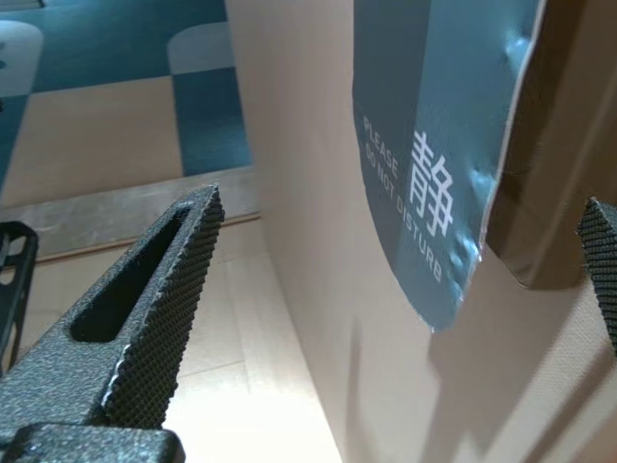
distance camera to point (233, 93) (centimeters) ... 185.1
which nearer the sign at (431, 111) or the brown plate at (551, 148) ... sign
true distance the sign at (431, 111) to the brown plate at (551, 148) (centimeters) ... 5.3
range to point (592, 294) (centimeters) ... 16.1
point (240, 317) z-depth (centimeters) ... 118.6
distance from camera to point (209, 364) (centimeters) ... 111.3
